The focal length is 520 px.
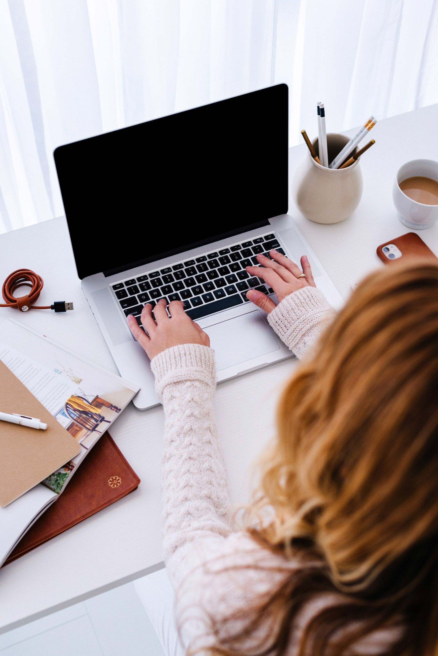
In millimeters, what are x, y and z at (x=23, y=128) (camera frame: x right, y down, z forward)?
(-469, -478, 1258)

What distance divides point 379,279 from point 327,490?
6.9 inches

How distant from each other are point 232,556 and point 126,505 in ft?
0.70

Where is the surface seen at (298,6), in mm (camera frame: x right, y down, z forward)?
(191, -777, 1267)

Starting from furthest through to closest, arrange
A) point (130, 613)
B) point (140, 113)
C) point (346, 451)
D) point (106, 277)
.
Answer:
1. point (140, 113)
2. point (130, 613)
3. point (106, 277)
4. point (346, 451)

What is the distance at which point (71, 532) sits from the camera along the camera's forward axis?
0.66 metres

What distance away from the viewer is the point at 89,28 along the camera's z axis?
42.3 inches

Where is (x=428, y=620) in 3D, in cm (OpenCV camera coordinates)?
(17, 23, 41)

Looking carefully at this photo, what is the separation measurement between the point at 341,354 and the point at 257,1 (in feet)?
3.54

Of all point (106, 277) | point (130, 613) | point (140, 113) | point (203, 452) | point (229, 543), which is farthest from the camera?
point (140, 113)

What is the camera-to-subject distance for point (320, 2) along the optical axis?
4.13 ft

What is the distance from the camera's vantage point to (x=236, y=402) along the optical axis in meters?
0.77

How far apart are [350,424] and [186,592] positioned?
0.28 m

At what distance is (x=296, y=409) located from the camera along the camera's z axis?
45 centimetres

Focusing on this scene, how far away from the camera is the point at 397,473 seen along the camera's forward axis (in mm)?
373

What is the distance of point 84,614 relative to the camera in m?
1.13

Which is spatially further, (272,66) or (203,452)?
(272,66)

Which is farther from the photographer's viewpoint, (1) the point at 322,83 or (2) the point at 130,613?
(1) the point at 322,83

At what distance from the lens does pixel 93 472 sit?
2.30 feet

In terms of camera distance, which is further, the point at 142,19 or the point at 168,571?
the point at 142,19

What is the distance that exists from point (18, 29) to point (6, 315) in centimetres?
62

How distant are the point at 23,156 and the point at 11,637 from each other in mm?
1113

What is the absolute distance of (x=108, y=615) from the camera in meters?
1.13
